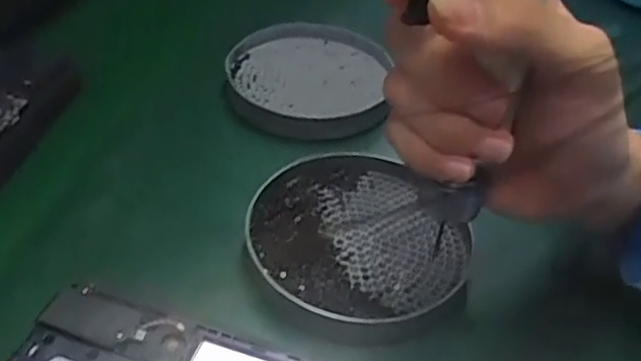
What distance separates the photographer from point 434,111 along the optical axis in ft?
0.754

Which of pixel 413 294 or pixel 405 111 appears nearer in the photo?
pixel 405 111

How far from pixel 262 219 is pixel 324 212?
3.6 cm

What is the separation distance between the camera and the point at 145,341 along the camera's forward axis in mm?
263

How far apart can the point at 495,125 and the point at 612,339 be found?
0.528 ft

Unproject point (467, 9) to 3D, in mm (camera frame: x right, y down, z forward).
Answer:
(46, -53, 200)

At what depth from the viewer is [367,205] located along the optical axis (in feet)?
1.177

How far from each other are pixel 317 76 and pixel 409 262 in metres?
0.177

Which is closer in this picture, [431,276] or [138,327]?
[138,327]

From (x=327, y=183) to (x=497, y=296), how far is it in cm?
11.1

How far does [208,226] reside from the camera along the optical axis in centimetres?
35.0

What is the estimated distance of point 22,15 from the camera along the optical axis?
43.52 inches

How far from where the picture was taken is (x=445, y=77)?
217mm

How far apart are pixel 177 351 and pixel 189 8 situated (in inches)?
28.92

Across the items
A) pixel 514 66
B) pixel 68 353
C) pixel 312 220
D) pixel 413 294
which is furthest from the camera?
pixel 312 220

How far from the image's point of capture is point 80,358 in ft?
0.850

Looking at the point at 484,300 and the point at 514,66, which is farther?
the point at 484,300

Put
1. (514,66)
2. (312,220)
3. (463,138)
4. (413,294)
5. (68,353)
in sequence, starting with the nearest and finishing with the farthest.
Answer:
(514,66) < (463,138) < (68,353) < (413,294) < (312,220)

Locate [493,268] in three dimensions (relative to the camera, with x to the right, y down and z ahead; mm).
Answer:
(89, 45, 329)

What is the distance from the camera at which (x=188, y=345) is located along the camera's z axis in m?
0.264

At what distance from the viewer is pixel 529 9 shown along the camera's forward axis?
0.200 m

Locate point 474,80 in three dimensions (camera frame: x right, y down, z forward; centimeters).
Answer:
(5.1, -3.3, 21.5)

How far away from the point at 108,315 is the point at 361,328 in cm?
11.0
